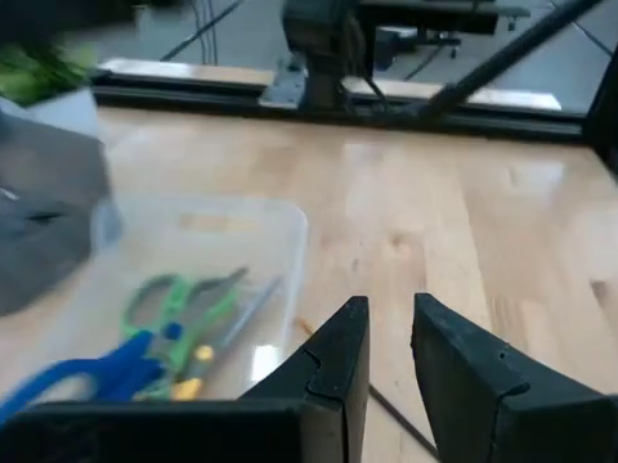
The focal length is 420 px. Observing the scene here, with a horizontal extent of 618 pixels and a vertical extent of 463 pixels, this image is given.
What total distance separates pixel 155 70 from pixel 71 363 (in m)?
0.573

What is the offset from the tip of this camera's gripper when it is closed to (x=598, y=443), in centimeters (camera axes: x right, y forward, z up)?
(0.6, -7.2, 0.1)

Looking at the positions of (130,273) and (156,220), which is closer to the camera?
(130,273)

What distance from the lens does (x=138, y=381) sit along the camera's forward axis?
0.247 meters

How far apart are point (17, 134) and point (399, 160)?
0.372 metres

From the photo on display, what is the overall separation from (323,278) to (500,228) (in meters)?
0.184

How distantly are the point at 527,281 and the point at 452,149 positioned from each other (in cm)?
22.2

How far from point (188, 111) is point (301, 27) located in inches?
7.48

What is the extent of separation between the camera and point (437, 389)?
0.082 meters

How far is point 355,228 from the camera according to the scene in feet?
1.289

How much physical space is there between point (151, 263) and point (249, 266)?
8.2cm

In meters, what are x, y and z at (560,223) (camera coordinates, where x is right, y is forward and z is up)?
(0.252, 0.394, 0.008)

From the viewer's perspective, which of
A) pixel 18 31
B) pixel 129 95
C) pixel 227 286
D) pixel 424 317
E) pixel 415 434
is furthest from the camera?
pixel 129 95

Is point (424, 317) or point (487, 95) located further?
point (487, 95)

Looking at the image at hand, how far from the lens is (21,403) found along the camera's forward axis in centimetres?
21.1

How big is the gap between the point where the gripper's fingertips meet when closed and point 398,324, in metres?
0.210

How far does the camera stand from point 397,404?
259mm

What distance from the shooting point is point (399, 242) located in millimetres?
376

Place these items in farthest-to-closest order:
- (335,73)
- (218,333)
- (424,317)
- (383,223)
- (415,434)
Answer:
(335,73), (383,223), (218,333), (415,434), (424,317)

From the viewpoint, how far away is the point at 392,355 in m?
0.286

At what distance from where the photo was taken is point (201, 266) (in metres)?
0.357

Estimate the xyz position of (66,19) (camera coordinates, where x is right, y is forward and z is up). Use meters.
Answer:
(-0.120, 0.219, 0.105)

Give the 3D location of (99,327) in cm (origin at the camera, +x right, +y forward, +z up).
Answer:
(-14.9, 31.2, -6.9)

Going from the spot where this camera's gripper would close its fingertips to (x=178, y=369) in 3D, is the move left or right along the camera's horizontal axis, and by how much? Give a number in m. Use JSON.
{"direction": "left", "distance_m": 0.102}

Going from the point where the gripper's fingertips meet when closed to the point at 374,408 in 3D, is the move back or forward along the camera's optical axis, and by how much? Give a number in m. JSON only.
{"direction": "forward", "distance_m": 0.150}

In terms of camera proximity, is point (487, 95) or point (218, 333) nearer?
point (218, 333)

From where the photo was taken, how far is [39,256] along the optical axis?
0.339 meters
